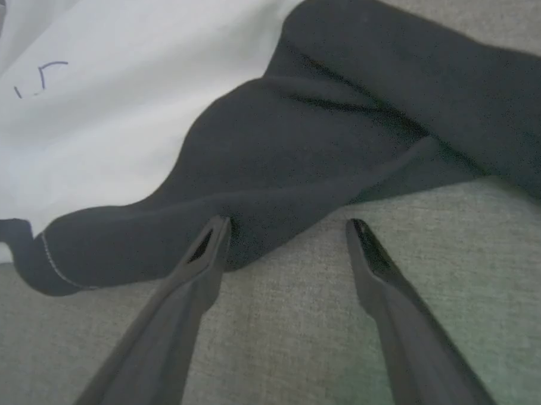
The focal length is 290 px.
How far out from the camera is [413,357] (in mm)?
60

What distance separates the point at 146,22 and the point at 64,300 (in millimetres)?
161

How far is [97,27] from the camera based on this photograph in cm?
19.3

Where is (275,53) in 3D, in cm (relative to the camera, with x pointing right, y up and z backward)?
(0.2, 6.3, -12.2)

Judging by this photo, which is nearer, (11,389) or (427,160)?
(427,160)

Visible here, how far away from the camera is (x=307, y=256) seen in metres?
0.104

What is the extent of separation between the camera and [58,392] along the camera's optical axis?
4.98 inches

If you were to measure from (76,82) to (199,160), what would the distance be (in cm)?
9.9

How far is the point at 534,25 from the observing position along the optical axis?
9.9 centimetres

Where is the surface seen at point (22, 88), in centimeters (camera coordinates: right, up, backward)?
(-16.7, 7.7, -19.2)

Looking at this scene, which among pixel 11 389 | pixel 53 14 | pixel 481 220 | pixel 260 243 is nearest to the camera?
pixel 481 220

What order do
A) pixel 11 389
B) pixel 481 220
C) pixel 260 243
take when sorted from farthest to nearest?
1. pixel 11 389
2. pixel 260 243
3. pixel 481 220

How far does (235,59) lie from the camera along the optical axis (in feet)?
0.439

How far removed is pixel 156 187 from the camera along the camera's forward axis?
13.5 centimetres

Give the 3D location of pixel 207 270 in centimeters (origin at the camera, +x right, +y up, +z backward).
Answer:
(-1.7, -1.9, -8.0)

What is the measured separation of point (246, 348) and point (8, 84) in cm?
24.4

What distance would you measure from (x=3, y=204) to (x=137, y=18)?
0.139 metres

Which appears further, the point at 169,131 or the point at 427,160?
the point at 169,131

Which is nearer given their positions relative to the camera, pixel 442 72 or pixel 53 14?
pixel 442 72

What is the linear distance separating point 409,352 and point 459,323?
3.4cm

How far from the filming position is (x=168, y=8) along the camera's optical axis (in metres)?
0.171

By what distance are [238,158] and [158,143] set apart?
0.159 feet

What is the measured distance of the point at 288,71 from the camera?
0.118 meters
